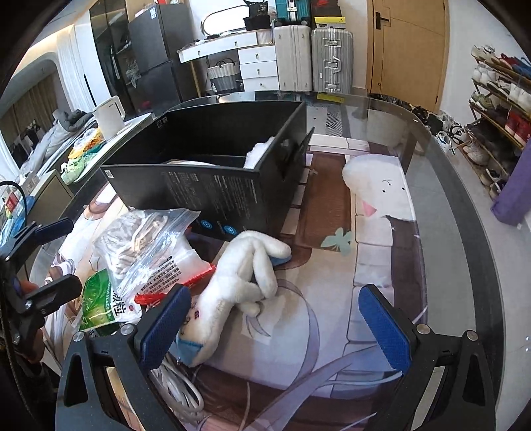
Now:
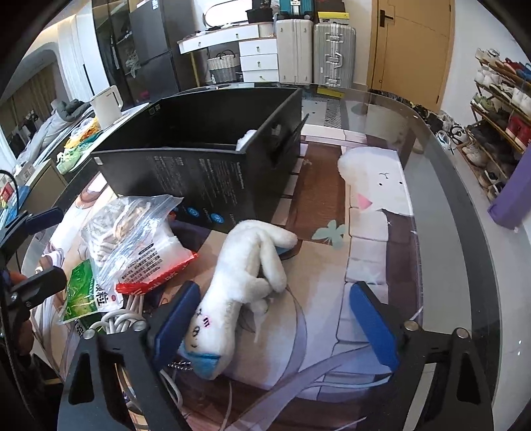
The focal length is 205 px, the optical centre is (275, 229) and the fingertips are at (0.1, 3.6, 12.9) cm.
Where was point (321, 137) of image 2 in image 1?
[325, 146]
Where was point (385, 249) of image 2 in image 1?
[390, 253]
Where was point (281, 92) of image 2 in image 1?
[287, 106]
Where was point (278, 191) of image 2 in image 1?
[287, 202]
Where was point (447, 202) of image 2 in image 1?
[449, 205]
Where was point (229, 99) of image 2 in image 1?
[235, 112]
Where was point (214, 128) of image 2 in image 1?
[221, 140]
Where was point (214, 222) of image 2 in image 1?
[227, 234]
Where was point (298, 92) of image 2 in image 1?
[303, 105]
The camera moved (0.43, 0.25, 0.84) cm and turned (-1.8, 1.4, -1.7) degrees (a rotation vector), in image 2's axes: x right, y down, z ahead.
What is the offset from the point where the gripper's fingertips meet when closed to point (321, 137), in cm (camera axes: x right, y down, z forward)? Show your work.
Match in image 1: (325, 146)
Lens distortion: small
Without the rotation = (325, 146) rotated by (1.8, -1.4, 1.7) degrees = (323, 140)
Parallax in y = 140 - 137 = 3 px, too small to triangulate
Estimated depth: about 23.2 cm
Right of the camera: about 5.7 cm
Down from the camera: about -11.5 cm
From the fingertips = (right, down, depth) - fingertips = (5.7, -11.5, 23.2) - (0.1, 3.6, 12.9) = (5.6, -15.1, 10.3) cm
Between the fingers? no
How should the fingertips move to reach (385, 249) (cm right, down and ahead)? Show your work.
Match in image 1: (390, 253)
Lens distortion: too large to triangulate
Estimated depth: about 13.7 cm
Right of the camera: about 8.3 cm
Down from the camera: about 1.5 cm
From the fingertips = (right, down, depth) - fingertips = (8.3, 1.5, 13.7) - (0.1, 3.6, 12.9) = (8.2, -2.1, 0.8) cm
Between the fingers? no
